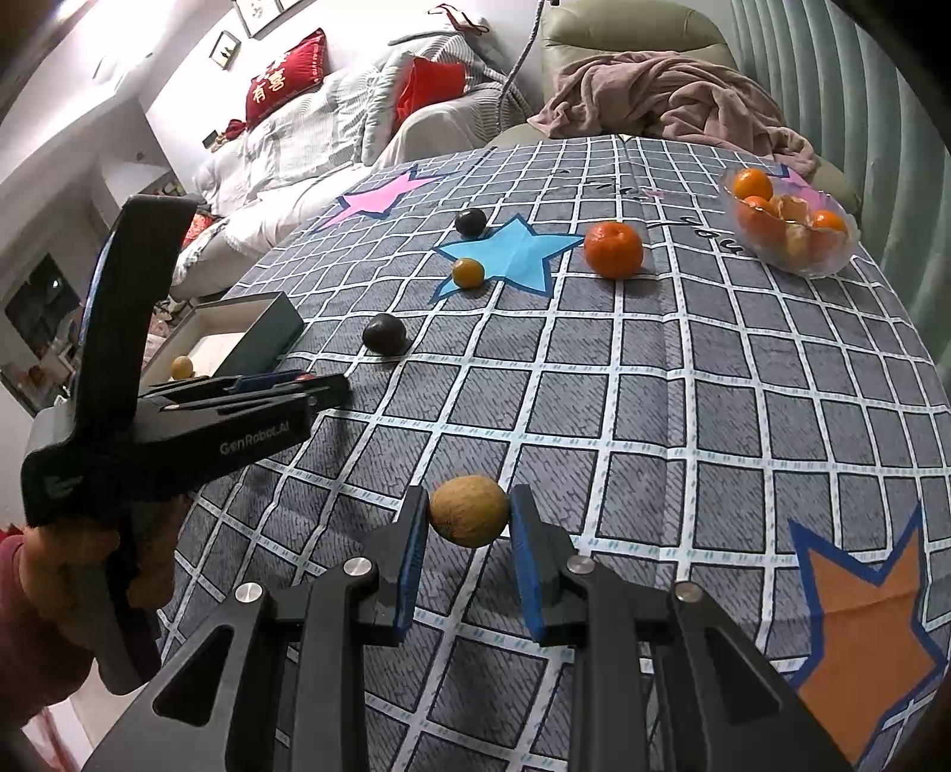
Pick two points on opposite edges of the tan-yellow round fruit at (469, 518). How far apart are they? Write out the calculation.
Real span: about 2.4 cm
Opposite edges: (469, 475), (469, 548)
Span in pixels = 548 - 475 = 73 px
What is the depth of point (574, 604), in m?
0.067
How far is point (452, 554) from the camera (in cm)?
13.7
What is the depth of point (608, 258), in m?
0.199
